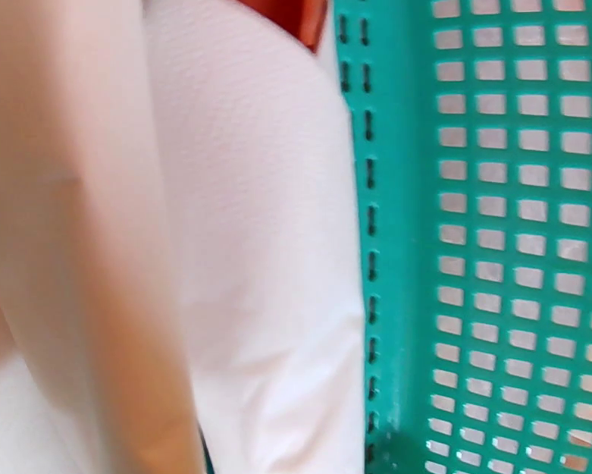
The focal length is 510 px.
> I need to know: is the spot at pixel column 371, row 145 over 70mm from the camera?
yes
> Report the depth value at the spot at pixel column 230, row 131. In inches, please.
roughly 3.8in
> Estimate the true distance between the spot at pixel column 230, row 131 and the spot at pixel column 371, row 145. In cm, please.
roughly 7.2cm
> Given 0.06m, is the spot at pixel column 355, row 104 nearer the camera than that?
no
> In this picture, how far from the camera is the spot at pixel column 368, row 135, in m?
roughly 0.159m
